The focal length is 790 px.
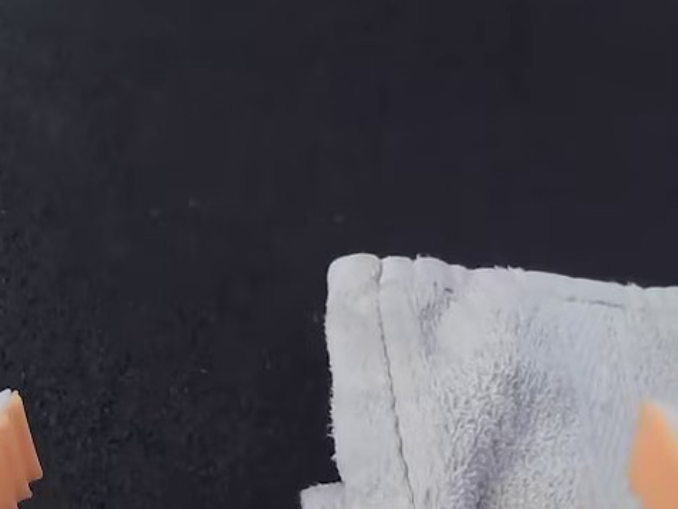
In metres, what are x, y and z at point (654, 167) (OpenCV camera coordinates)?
(0.108, -0.031, 0.248)

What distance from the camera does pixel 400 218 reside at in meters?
0.221

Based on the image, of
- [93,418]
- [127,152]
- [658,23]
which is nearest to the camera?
[93,418]

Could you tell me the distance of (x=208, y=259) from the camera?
8.11 inches

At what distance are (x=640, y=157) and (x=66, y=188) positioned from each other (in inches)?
7.27

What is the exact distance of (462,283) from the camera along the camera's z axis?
21.3cm

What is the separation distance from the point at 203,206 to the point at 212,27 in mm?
71

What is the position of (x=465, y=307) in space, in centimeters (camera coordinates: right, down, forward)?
(3.4, 1.4, 20.9)

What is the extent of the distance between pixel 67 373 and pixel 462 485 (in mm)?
102

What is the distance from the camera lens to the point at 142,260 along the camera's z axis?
0.665 feet

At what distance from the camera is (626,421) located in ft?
0.655

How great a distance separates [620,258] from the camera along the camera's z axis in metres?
0.227

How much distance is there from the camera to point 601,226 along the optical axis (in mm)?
232

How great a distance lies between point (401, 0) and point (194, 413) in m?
0.163

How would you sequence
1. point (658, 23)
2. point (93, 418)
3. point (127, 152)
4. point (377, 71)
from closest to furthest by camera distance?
point (93, 418)
point (127, 152)
point (377, 71)
point (658, 23)

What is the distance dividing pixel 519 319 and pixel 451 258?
2.6cm

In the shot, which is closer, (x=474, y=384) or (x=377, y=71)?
(x=474, y=384)

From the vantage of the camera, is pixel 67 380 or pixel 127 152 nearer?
pixel 67 380

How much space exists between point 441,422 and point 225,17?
14.9 cm

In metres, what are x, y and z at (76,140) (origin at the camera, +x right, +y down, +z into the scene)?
(-0.077, -0.034, 0.218)

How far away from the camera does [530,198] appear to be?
232 mm

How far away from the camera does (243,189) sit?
218 mm

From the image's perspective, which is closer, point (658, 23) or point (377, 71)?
point (377, 71)
